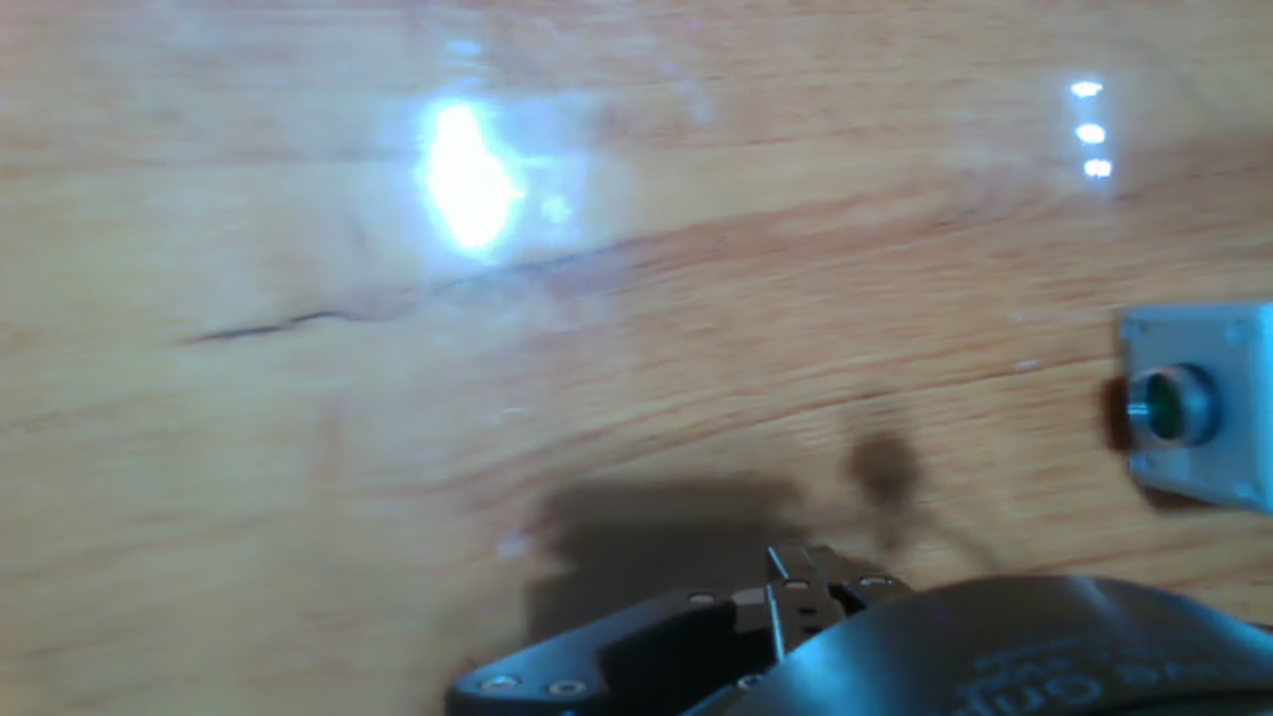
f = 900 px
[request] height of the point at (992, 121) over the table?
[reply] It's 0.0 cm up.
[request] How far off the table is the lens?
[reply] It's 32.8 cm up.
